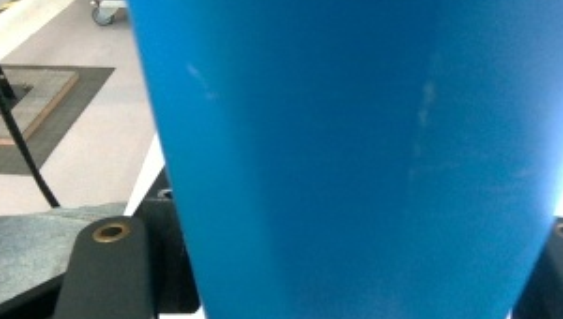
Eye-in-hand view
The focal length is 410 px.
Checking the spot at (60, 72) against the spot at (381, 66), the one with less depth is the spot at (381, 66).
The depth gap between the spot at (233, 68) and the farther spot at (182, 276) is four centimetres.
From the viewpoint of this photo, the spot at (12, 85) is one hundred thirty-nine centimetres away.
The spot at (122, 38) is at a depth of one hundred sixty-nine centimetres.
Between the spot at (122, 38) and the spot at (381, 66), the distance is one hundred eighty-five centimetres.
Measured point to point, the spot at (60, 72) and the spot at (182, 276) are one hundred sixty-two centimetres apart.
In this image, the depth of the spot at (57, 59) is roughly one hundred fifty-six centimetres.
